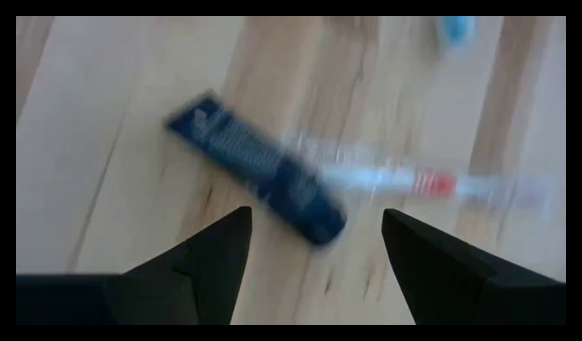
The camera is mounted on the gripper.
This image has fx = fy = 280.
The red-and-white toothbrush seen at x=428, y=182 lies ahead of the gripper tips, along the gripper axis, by 67 millimeters.
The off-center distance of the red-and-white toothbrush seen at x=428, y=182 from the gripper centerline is 77 millimeters right.
